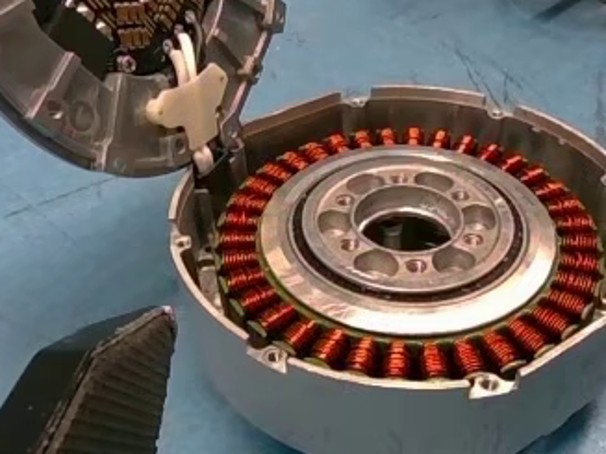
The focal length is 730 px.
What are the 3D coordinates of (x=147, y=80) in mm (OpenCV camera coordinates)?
(-29, -28, 140)

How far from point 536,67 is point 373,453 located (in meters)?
0.171

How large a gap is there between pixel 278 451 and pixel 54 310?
62 mm

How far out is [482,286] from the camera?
5.15 inches

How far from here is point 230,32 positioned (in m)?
0.160

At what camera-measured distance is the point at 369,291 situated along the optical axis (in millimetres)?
130

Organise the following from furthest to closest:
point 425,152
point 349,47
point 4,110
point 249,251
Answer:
point 349,47
point 425,152
point 249,251
point 4,110

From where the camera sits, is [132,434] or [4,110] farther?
[4,110]

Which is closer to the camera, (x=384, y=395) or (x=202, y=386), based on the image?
(x=384, y=395)

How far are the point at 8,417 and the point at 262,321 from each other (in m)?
0.058

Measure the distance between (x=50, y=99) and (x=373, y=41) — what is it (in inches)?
6.42

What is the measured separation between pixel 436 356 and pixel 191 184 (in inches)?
2.40

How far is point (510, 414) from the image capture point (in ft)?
0.365

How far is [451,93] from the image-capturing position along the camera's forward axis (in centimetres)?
17.4

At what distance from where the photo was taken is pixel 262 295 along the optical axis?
0.132 metres

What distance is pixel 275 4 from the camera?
167mm

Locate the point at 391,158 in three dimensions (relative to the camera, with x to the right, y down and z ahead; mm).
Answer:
(20, -15, 161)

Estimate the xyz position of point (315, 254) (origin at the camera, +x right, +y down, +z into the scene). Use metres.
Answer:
(0.003, 0.005, 0.137)

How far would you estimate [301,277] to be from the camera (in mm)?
134

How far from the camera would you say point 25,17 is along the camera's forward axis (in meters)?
0.117

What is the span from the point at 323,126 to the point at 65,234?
6.9cm

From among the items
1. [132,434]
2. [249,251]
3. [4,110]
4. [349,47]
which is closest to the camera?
[132,434]

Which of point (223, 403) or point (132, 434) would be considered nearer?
point (132, 434)
